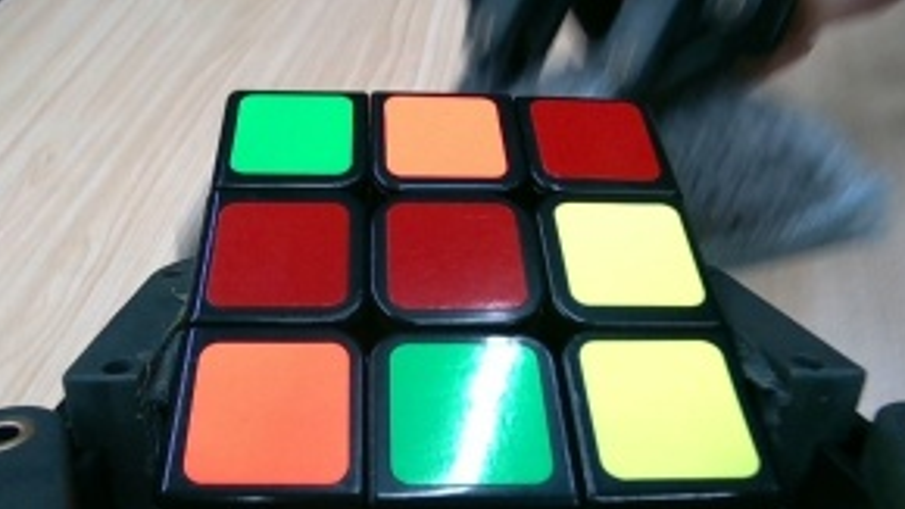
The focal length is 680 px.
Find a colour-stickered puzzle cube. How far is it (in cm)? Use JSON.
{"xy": [463, 441], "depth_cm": 6.3}
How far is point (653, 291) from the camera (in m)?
0.074
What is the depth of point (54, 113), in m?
0.406
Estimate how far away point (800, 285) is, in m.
0.224
